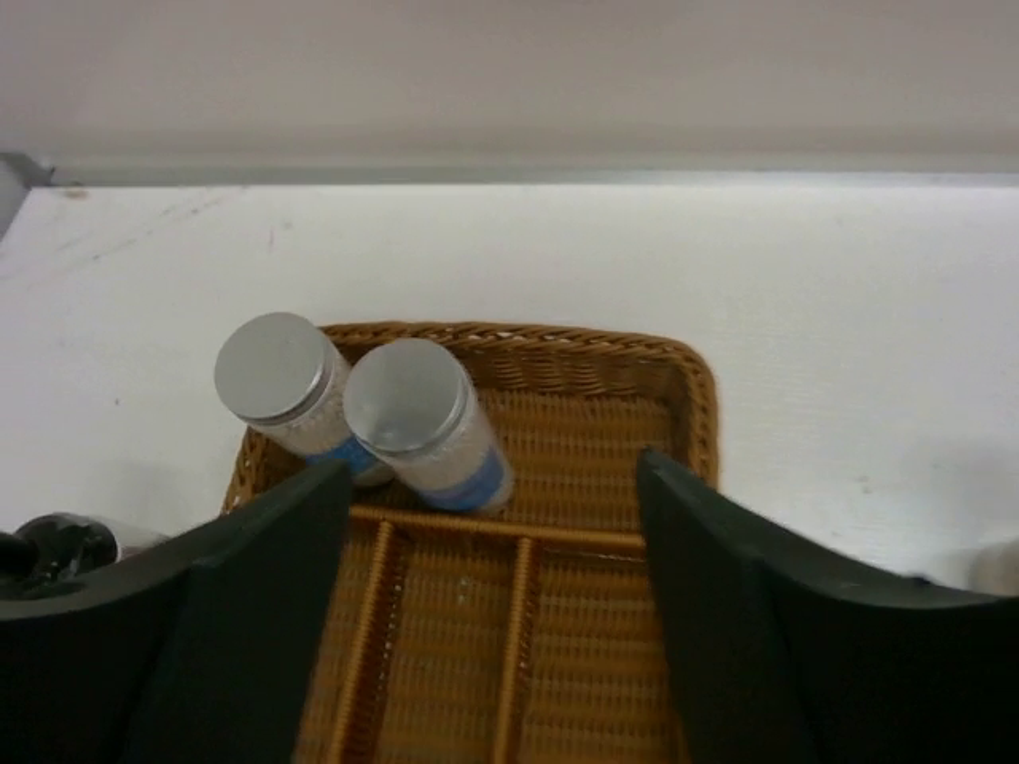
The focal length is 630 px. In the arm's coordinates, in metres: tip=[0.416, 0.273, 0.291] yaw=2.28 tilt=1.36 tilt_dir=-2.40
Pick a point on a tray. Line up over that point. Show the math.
Tray: at (451, 629)
Spot straight below the gripper: (574, 616)
Gap right in the picture ≈ -0.076 m
Gap up in the picture ≈ -0.006 m
Picture right, in the arm's axes = (cos(yaw), sin(yaw)) = (cos(2.28), sin(2.28)) = (-0.651, 0.759)
Picture up, in the arm's axes = (-sin(yaw), cos(yaw)) = (-0.759, -0.651)
Move = gap right × picture right + gap up × picture up = -0.076 × (-0.651, 0.759) + (-0.006) × (-0.759, -0.651) = (0.054, -0.054) m
Target = tip + move = (0.416, 0.273) + (0.054, -0.054) = (0.470, 0.219) m
Length of the move = √(0.054² + (-0.054)²) = 0.076 m
Lined up before the move (within 0.02 m)? 0.076 ≥ 0.02, so no
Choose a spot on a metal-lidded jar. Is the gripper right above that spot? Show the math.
Metal-lidded jar: at (281, 373)
Spot straight below the gripper: (574, 616)
Gap right in the picture ≈ -0.125 m
Gap up in the picture ≈ 0.095 m
Picture right, in the arm's axes = (cos(yaw), sin(yaw)) = (cos(2.28), sin(2.28)) = (-0.651, 0.759)
Picture up, in the arm's axes = (-sin(yaw), cos(yaw)) = (-0.759, -0.651)
Move = gap right × picture right + gap up × picture up = -0.125 × (-0.651, 0.759) + 0.095 × (-0.759, -0.651) = (0.009, -0.157) m
Target = tip + move = (0.416, 0.273) + (0.009, -0.157) = (0.425, 0.116) m
Length of the move = √(0.009² + (-0.157)²) = 0.157 m
Lined up (within 0.02 m)? 0.157 ≥ 0.02, so no
